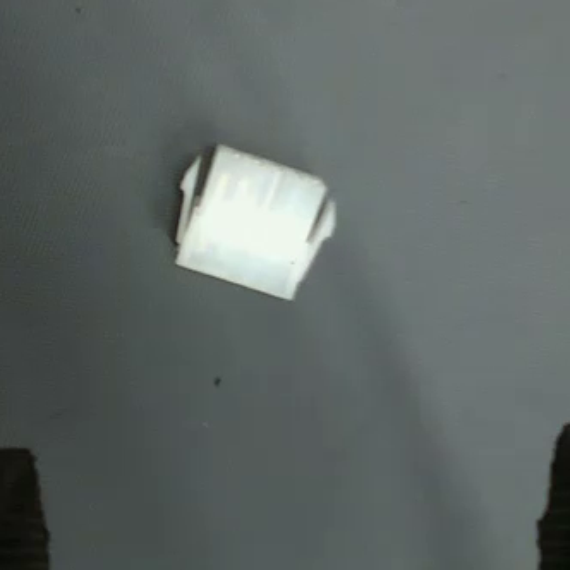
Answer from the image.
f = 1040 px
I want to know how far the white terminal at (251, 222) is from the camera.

8.0 inches

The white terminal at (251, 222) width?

1.2 inches

